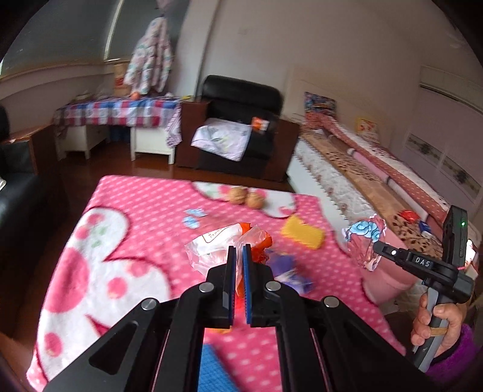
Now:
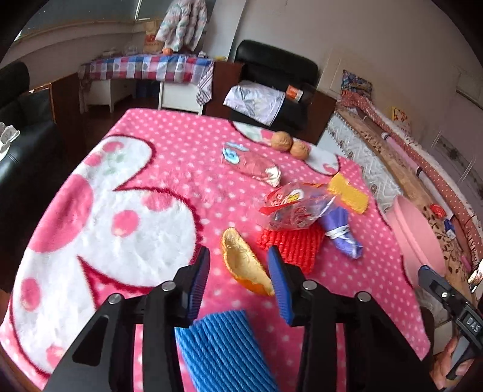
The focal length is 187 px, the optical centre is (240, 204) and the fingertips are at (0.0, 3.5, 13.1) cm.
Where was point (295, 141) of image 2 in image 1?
[251, 193]
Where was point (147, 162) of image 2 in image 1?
[125, 234]
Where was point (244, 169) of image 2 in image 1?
[203, 232]
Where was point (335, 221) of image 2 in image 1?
[280, 268]
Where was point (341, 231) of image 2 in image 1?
[287, 275]
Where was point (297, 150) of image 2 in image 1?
[252, 201]
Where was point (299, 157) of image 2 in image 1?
[254, 207]
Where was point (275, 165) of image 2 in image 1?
[231, 223]
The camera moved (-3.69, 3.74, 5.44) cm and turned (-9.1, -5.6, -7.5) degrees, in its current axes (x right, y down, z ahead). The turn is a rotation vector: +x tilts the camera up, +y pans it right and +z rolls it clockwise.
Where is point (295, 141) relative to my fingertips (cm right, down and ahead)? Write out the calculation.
In image 1: (251, 193)
Lens distortion: too large to triangulate
Depth ≈ 31.3 cm
Right of the camera ≈ 10.1 cm
Down from the camera ≈ -11.4 cm
From the fingertips = (right, down, depth) - fingertips = (10.1, -11.4, 31.3) - (0.0, 3.5, 13.1) = (10.1, -14.9, 18.2) cm
Between the fingers? no
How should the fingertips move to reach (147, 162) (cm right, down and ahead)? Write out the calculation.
In image 1: (125, 234)
Lens distortion: too large to triangulate
Depth ≈ 21.7 cm
Right of the camera ≈ -12.1 cm
Down from the camera ≈ -5.5 cm
From the fingertips = (right, down, depth) - fingertips = (-12.1, -5.5, 21.7) - (0.0, 3.5, 13.1) = (-12.1, -9.0, 8.6) cm
Between the fingers? no
